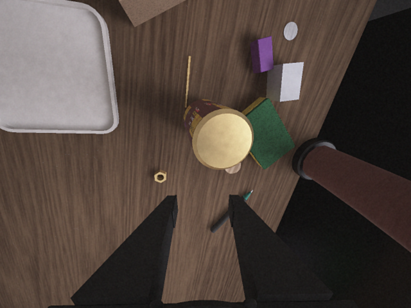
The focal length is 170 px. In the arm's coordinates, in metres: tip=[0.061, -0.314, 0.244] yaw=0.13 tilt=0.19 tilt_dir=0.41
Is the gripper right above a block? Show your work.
Block: pixel (262, 55)
Going straight down, the gripper lands at: (185, 141)
Offset right in the picture ≈ 0.112 m
Offset up in the picture ≈ 0.130 m
Picture right, in the arm's axes = (cos(yaw), sin(yaw)) = (cos(0.13), sin(0.13)) = (0.992, 0.130)
Picture up, in the arm's axes = (-sin(yaw), cos(yaw)) = (-0.130, 0.992)
Move = offset right * picture right + offset up * picture up = 0.112 * (0.992, 0.130) + 0.130 * (-0.130, 0.992) = (0.094, 0.144) m
New position = tip + move = (0.061, -0.314) + (0.094, 0.144) = (0.155, -0.170) m
Length of the move = sqrt(0.094^2 + 0.144^2) = 0.172 m
Lined up (within 0.02 m)? 0.172 >= 0.02, so no
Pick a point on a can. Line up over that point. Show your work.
Can: pixel (217, 134)
Going straight down, the gripper lands at: (185, 141)
Offset right in the picture ≈ 0.023 m
Offset up in the picture ≈ 0.044 m
Picture right, in the arm's axes = (cos(yaw), sin(yaw)) = (cos(0.13), sin(0.13)) = (0.992, 0.130)
Picture up, in the arm's axes = (-sin(yaw), cos(yaw)) = (-0.130, 0.992)
Move = offset right * picture right + offset up * picture up = 0.023 * (0.992, 0.130) + 0.044 * (-0.130, 0.992) = (0.017, 0.047) m
New position = tip + move = (0.061, -0.314) + (0.017, 0.047) = (0.078, -0.267) m
Length of the move = sqrt(0.017^2 + 0.047^2) = 0.050 m
Lined up to begin with (within 0.02 m)? 0.050 >= 0.02, so no
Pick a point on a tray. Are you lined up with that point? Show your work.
Tray: pixel (55, 68)
Going straight down, the gripper lands at: (185, 141)
Offset right in the picture ≈ -0.161 m
Offset up in the picture ≈ 0.108 m
Picture right, in the arm's axes = (cos(yaw), sin(yaw)) = (cos(0.13), sin(0.13)) = (0.992, 0.130)
Picture up, in the arm's axes = (-sin(yaw), cos(yaw)) = (-0.130, 0.992)
Move = offset right * picture right + offset up * picture up = -0.161 * (0.992, 0.130) + 0.108 * (-0.130, 0.992) = (-0.174, 0.086) m
New position = tip + move = (0.061, -0.314) + (-0.174, 0.086) = (-0.113, -0.228) m
Length of the move = sqrt((-0.174)^2 + 0.086^2) = 0.194 m
Lined up (within 0.02 m)? 0.194 >= 0.02, so no
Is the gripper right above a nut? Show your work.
Nut: pixel (158, 178)
Going straight down, the gripper lands at: (185, 141)
Offset right in the picture ≈ -0.051 m
Offset up in the picture ≈ -0.067 m
Picture right, in the arm's axes = (cos(yaw), sin(yaw)) = (cos(0.13), sin(0.13)) = (0.992, 0.130)
Picture up, in the arm's axes = (-sin(yaw), cos(yaw)) = (-0.130, 0.992)
Move = offset right * picture right + offset up * picture up = -0.051 * (0.992, 0.130) + (-0.067) * (-0.130, 0.992) = (-0.042, -0.073) m
New position = tip + move = (0.061, -0.314) + (-0.042, -0.073) = (0.019, -0.387) m
Length of the move = sqrt((-0.042)^2 + (-0.073)^2) = 0.084 m
Lined up (within 0.02 m)? 0.084 >= 0.02, so no
